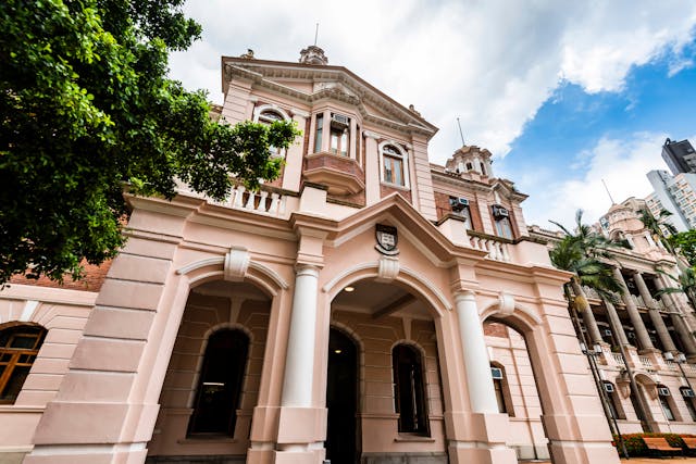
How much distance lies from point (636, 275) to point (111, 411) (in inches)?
1527

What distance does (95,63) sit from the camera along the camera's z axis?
443 cm

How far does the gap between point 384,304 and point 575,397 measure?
5369mm

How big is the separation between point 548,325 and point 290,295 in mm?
7226

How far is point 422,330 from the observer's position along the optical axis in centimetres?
1148

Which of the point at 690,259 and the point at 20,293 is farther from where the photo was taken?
the point at 690,259

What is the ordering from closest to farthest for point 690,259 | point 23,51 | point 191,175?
1. point 23,51
2. point 191,175
3. point 690,259

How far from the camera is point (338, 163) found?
12.3 metres

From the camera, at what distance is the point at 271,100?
1332 cm

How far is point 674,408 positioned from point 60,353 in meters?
36.1

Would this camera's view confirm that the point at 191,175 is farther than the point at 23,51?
Yes

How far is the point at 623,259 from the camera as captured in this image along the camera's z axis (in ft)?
98.5

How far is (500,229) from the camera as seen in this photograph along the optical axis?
17.5m

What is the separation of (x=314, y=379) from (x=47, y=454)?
4074 mm

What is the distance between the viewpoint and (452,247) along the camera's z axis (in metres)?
8.67

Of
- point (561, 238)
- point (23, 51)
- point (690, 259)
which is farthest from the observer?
point (561, 238)

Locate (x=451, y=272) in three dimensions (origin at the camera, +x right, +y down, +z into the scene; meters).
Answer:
(2.85, 1.11, 8.91)

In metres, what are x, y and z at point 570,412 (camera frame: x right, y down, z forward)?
(5.41, 4.39, 7.90)

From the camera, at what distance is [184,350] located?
339 inches

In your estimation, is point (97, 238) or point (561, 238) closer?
point (97, 238)

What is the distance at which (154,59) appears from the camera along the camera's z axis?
218 inches

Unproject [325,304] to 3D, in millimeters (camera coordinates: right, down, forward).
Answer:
(-499, 1631, 7262)

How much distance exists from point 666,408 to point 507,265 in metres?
26.5
